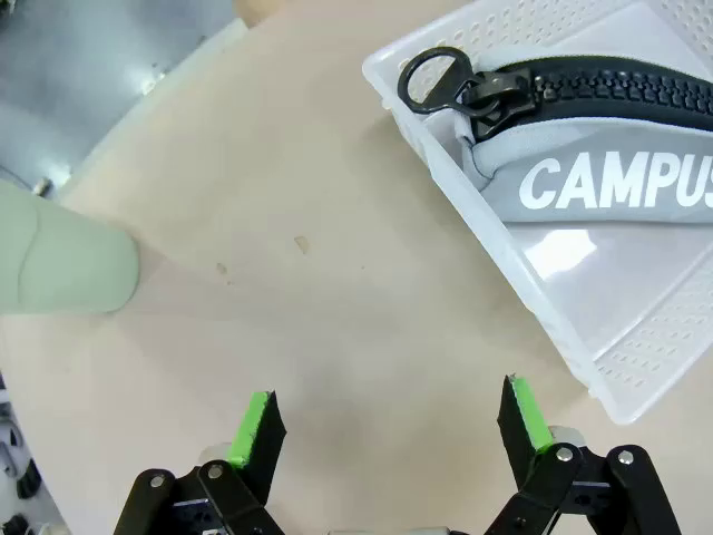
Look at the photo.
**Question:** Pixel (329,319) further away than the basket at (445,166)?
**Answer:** yes

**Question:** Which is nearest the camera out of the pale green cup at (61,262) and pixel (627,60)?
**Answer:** pixel (627,60)

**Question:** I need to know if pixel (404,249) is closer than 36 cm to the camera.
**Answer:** yes

